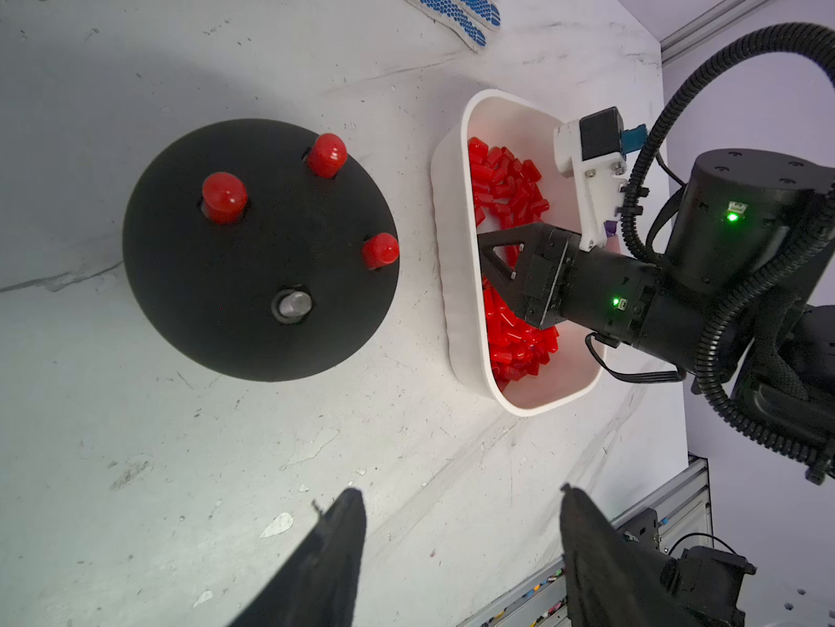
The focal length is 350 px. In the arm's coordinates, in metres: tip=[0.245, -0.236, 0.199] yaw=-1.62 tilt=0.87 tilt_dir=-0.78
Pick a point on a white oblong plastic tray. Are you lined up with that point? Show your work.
White oblong plastic tray: at (506, 120)
Spot straight below the gripper: (300, 420)
Gap right in the picture ≈ 0.146 m
Gap up in the picture ≈ 0.237 m
Picture right, in the arm's axes = (cos(yaw), sin(yaw)) = (cos(-1.62), sin(-1.62)) = (-0.049, -0.999)
Picture up, in the arm's axes = (-sin(yaw), cos(yaw)) = (0.999, -0.049)
Move = gap right * picture right + gap up * picture up = 0.146 * (-0.049, -0.999) + 0.237 * (0.999, -0.049) = (0.230, -0.157) m
New position = tip + move = (0.245, -0.236) + (0.230, -0.157) = (0.475, -0.393) m
Distance to move = sqrt(0.230^2 + (-0.157)^2) = 0.278 m
Lined up (within 0.02 m)? 0.278 >= 0.02, so no
